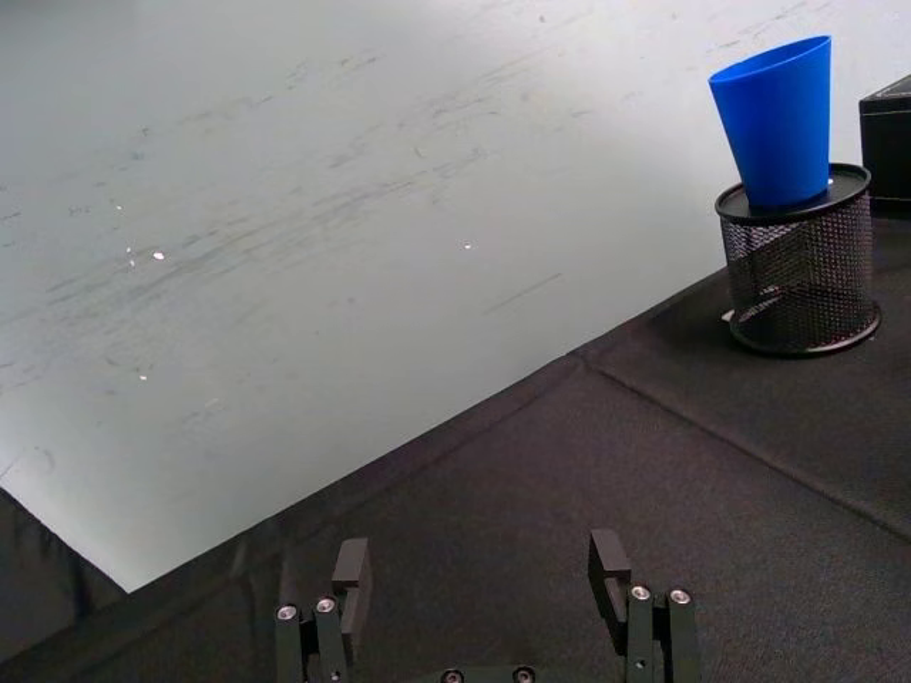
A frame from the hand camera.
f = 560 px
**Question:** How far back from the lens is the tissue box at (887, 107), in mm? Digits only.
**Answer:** 453

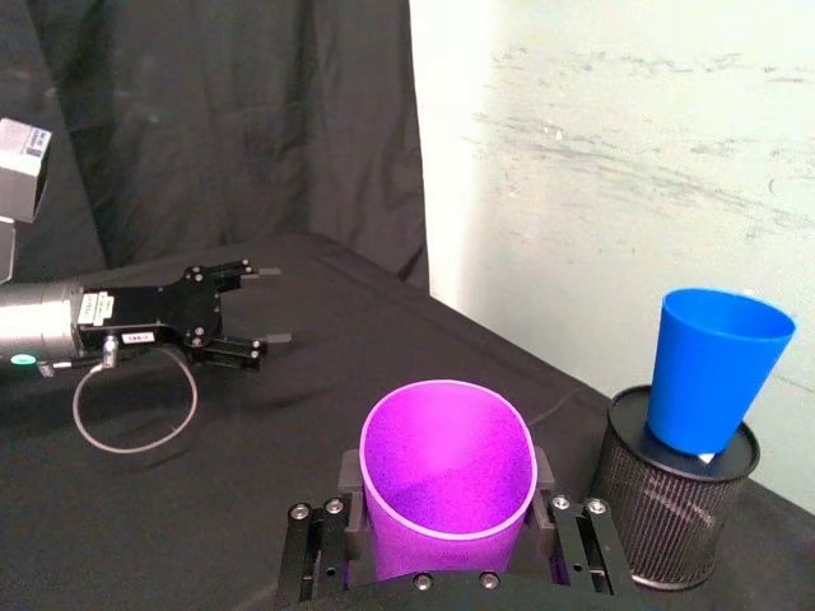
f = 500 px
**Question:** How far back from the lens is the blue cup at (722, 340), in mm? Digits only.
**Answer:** 245

